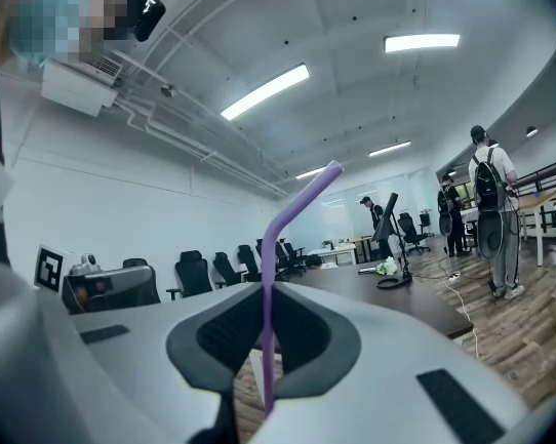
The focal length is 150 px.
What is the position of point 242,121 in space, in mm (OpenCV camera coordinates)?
(-771, -2204, 2947)

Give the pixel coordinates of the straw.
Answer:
(294,207)

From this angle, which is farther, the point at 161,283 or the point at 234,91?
the point at 234,91

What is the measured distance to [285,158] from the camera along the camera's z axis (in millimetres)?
4813

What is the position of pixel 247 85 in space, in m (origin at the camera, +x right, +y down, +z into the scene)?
(-0.505, -2.327, 2.054)

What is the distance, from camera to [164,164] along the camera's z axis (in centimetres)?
212.3

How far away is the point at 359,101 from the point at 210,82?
10.287 ft

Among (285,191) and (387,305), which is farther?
(285,191)

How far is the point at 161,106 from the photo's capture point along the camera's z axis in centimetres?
161.6

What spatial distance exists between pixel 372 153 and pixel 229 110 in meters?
3.714

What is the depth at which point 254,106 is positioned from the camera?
8.458ft

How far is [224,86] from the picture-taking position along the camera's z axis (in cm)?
196.7

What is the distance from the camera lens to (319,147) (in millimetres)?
4310

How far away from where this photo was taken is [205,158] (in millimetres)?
2429

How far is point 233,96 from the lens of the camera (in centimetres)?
222.8

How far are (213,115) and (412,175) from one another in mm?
5676

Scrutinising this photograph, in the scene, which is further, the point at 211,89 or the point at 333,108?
the point at 333,108

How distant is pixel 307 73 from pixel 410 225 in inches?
173.39
